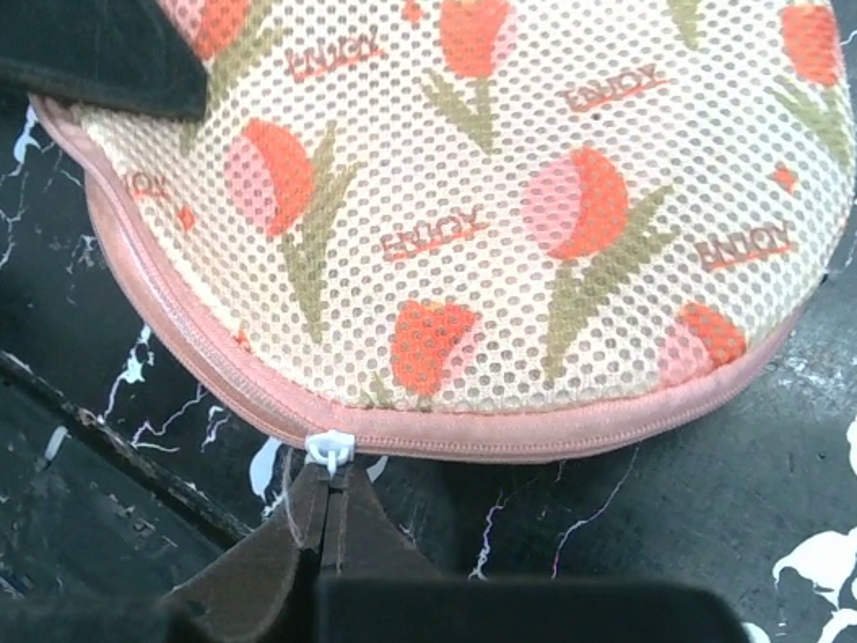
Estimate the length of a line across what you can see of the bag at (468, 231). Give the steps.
Physical size ≈ 16.3 cm
Edges: (96, 231), (841, 231)
Size in pixels = 841 - 96 = 745 px
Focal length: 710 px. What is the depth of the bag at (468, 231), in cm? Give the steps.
Distance from the camera = focal length × physical size / size in pixels = 710 × 16.3 / 745 = 15.5 cm
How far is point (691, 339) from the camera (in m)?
0.14
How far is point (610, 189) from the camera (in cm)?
15.0
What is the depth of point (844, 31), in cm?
17.8
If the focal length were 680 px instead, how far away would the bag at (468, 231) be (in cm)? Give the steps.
Distance from the camera = focal length × physical size / size in pixels = 680 × 16.3 / 745 = 14.9 cm
